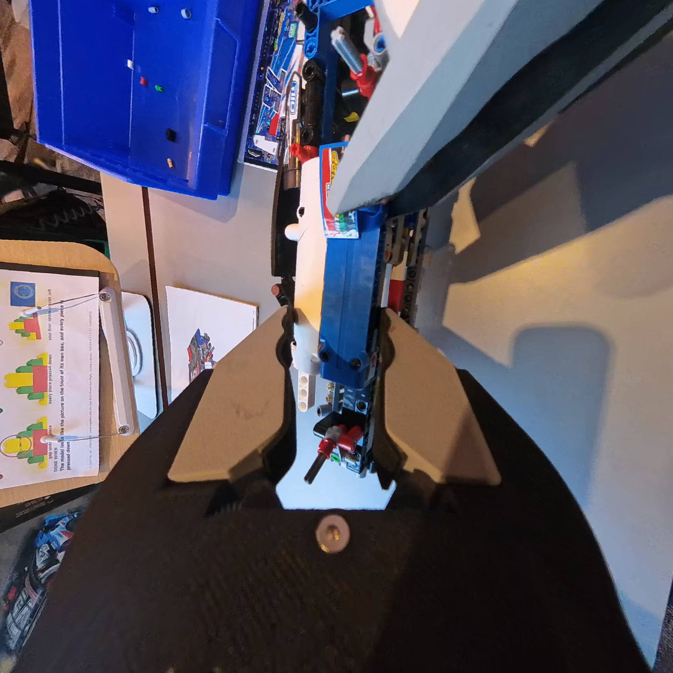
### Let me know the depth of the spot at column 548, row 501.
Roughly 5.8 cm

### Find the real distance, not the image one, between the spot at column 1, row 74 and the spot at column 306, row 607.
Roughly 198.3 cm

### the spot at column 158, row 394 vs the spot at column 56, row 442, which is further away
The spot at column 158, row 394

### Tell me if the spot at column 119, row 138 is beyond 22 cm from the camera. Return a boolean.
True

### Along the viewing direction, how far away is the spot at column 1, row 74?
Roughly 109.9 cm

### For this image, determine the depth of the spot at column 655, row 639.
Roughly 16.8 cm

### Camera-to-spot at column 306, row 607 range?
Roughly 4.2 cm

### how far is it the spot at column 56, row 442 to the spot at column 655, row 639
Roughly 60.8 cm

